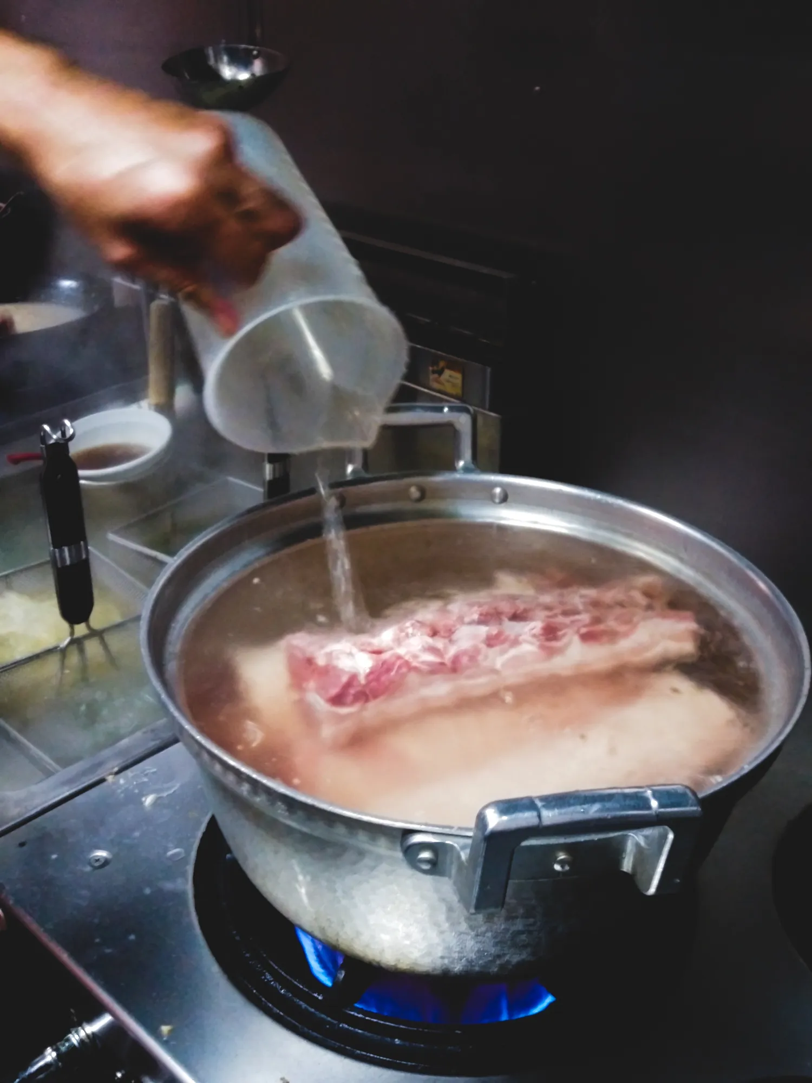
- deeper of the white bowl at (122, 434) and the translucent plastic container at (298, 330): the white bowl
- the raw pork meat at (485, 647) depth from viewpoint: 847 mm
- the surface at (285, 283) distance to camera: 769 mm
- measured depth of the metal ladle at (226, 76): 1050 mm
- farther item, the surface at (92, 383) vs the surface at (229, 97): the surface at (92, 383)
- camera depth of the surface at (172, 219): 768 mm
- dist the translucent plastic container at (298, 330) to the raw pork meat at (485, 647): 236 mm
